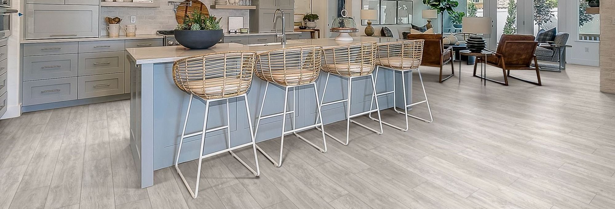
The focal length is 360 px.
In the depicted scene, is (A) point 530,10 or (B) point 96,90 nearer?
(B) point 96,90

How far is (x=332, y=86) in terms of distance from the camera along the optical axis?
11.1 feet

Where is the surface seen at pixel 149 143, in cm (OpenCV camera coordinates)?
(-97, 24, 221)

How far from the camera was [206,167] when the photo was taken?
2.49 m

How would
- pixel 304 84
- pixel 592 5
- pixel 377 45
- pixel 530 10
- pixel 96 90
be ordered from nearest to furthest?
pixel 304 84
pixel 377 45
pixel 96 90
pixel 592 5
pixel 530 10

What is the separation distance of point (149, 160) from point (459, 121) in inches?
113

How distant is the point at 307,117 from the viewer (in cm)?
322

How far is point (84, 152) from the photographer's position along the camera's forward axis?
109 inches

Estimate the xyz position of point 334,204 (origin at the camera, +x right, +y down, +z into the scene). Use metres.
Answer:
(0.15, 0.55, 1.97)

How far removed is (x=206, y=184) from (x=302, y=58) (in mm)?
1063

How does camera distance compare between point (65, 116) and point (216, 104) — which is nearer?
point (216, 104)

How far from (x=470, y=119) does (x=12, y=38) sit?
4.75m

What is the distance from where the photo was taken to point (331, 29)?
3.57 m

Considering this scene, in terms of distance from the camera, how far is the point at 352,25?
370cm

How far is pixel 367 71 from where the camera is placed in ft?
10.0

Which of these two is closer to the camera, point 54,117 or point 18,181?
point 18,181

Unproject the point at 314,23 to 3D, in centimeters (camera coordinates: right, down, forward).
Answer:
(18, -201, 892)

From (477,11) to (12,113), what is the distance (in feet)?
32.9

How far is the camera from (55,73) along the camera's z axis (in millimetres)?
4098

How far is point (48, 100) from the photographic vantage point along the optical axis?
4.09 meters

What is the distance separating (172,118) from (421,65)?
4.62 metres

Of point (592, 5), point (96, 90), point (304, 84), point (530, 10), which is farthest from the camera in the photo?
point (530, 10)

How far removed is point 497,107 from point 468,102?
1.14ft
